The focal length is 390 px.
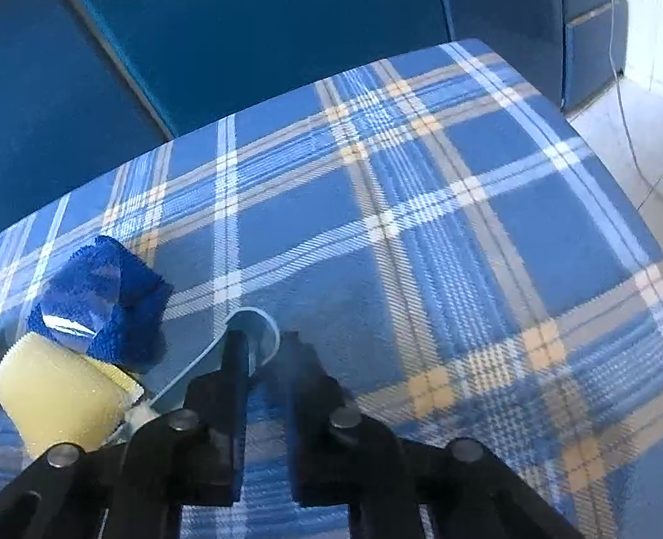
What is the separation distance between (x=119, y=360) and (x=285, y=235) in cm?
8.4

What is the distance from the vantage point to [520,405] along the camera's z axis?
0.324 feet

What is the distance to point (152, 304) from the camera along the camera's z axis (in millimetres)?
151

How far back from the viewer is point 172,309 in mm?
157

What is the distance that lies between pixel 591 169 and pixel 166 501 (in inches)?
6.85

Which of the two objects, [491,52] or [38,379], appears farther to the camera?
[491,52]

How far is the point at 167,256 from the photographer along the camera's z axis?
178mm

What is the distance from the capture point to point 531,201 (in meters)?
0.134

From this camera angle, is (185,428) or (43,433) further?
(43,433)

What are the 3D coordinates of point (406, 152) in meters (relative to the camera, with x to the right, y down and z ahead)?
(0.035, -0.051, 0.168)

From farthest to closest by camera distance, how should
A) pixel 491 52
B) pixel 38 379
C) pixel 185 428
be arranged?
1. pixel 491 52
2. pixel 38 379
3. pixel 185 428

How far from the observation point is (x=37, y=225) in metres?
0.253

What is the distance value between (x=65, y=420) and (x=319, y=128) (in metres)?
0.181

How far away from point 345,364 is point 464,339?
0.125 ft

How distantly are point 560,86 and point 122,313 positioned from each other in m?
1.017

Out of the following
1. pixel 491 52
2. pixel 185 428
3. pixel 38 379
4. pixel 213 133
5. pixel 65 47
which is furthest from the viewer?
pixel 65 47

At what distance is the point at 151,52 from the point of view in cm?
36.1

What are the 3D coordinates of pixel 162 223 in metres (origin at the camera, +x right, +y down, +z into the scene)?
(-0.090, -0.024, 0.195)

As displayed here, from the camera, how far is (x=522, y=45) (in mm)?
625

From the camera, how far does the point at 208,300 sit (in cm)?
15.4

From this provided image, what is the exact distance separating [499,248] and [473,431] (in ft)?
0.202

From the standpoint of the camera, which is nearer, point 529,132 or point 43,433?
point 43,433

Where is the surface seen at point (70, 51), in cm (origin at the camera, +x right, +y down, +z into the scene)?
(-27.7, -23.9, 31.0)
